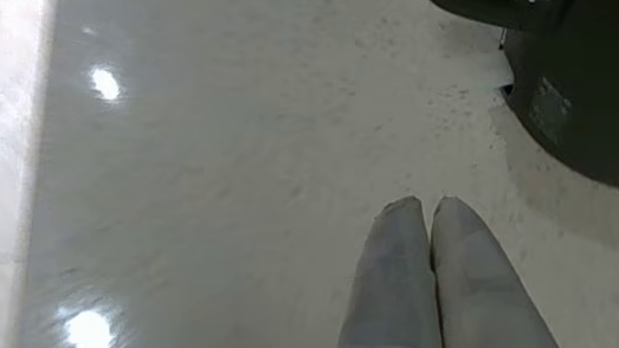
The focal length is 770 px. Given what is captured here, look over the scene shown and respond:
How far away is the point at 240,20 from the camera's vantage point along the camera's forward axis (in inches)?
16.95

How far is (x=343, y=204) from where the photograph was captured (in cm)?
36.5

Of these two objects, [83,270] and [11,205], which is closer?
[83,270]

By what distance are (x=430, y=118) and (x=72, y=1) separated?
209 millimetres

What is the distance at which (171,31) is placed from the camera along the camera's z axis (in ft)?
1.41

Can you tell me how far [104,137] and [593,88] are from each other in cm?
23.2

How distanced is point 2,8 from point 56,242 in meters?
1.49

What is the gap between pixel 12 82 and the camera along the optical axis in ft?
5.25

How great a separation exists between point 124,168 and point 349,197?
11.0cm

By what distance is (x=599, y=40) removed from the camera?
29.9 centimetres

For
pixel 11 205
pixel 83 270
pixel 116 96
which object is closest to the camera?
pixel 83 270

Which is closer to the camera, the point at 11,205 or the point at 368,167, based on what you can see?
the point at 368,167

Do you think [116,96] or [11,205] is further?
[11,205]

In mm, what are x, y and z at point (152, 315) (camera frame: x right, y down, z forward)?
(-69, 63, 343)

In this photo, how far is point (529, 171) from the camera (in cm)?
36.8

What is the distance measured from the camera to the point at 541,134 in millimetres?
368

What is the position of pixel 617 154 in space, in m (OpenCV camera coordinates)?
(0.137, -0.009, 0.341)

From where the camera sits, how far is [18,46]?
1.65m

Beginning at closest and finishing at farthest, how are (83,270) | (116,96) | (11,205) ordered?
(83,270) < (116,96) < (11,205)

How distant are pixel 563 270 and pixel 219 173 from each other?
0.550 feet

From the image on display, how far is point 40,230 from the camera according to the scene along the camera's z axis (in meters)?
0.37

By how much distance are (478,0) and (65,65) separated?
22.7 cm

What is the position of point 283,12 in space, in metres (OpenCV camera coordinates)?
(-0.013, -0.085, 0.432)
